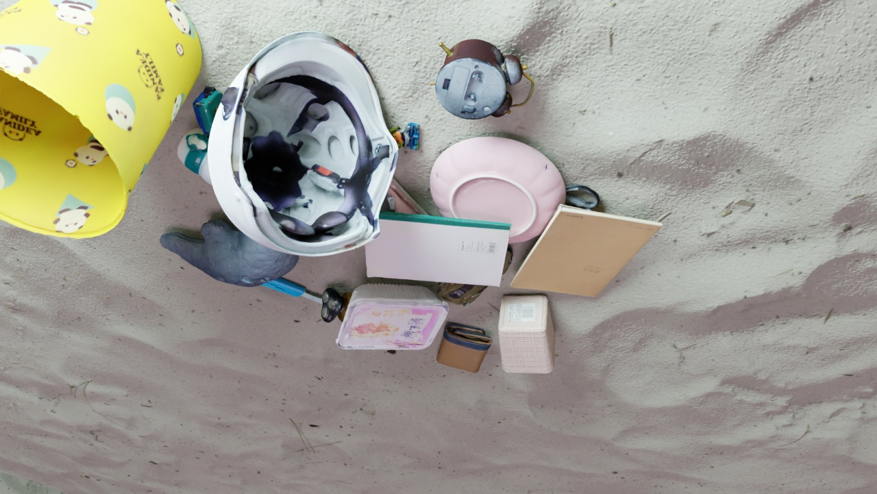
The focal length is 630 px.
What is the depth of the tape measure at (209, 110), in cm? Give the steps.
Opposite edges: (214, 87), (199, 127)
Actual size ≈ 5.6 cm
Size in the image = √((214 − 199)² + (127 − 87)²) = 43 px
Depth = focal length × actual size / size in the image = 630 × 5.6 / 43 = 82.0 cm
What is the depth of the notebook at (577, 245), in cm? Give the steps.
Opposite edges: (511, 286), (660, 223)
Actual size ≈ 24.0 cm
Size in the image = √((660 − 511)² + (286 − 223)²) = 162 px
Depth = focal length × actual size / size in the image = 630 × 24.0 / 162 = 93.3 cm
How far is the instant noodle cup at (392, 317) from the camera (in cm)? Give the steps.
Opposite edges: (344, 316), (445, 319)
Actual size ≈ 17.3 cm
Size in the image = √((445 − 344)² + (319 − 316)²) = 101 px
Depth = focal length × actual size / size in the image = 630 × 17.3 / 101 = 107.9 cm
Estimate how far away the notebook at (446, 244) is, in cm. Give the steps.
Opposite edges: (365, 245), (505, 257)
Actual size ≈ 20.8 cm
Size in the image = √((505 − 365)² + (257 − 245)²) = 141 px
Depth = focal length × actual size / size in the image = 630 × 20.8 / 141 = 92.9 cm
